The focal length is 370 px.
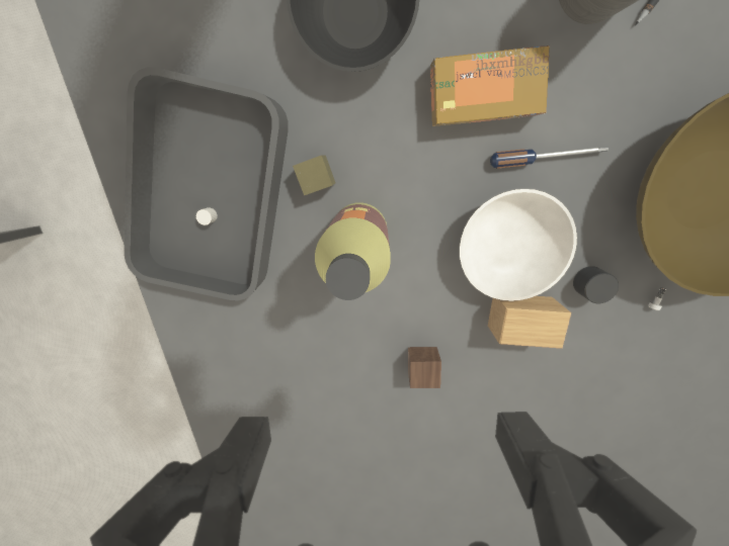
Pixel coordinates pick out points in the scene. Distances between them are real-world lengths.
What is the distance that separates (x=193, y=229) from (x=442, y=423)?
38.8 centimetres

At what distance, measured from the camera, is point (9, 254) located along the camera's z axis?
1.435 m

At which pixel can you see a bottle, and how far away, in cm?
[352,246], 26.9 cm

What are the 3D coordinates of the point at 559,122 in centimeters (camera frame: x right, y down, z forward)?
(19.4, -15.0, 37.0)

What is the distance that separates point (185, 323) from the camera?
0.453 m

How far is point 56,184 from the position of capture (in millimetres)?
1345

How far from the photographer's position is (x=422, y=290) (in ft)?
1.408

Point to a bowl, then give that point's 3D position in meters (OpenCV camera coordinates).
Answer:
(517,245), at (0.167, -0.030, 0.405)

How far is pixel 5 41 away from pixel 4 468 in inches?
73.37

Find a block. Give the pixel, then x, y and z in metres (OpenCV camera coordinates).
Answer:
(530, 322), at (0.172, 0.051, 0.386)

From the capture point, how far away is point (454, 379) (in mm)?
464

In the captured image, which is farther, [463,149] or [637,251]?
[637,251]

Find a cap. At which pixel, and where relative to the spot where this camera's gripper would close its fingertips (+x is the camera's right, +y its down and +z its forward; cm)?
[206, 215], offset (-17.4, -11.5, 26.0)

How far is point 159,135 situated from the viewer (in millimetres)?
384

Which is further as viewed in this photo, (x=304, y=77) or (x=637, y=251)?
(x=637, y=251)

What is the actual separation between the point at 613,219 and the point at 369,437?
1.287 feet

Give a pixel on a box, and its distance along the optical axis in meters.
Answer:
[489,86], 0.336 meters

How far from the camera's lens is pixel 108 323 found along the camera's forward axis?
1511mm

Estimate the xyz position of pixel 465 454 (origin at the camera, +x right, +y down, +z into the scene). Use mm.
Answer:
(135, 244, 499)

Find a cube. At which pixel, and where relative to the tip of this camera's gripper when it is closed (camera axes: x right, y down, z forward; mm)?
(314, 174), offset (-56, -152, 232)

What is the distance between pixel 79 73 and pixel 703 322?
726 millimetres

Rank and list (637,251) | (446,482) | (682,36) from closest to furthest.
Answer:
(682,36), (637,251), (446,482)

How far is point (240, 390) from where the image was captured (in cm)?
48.0
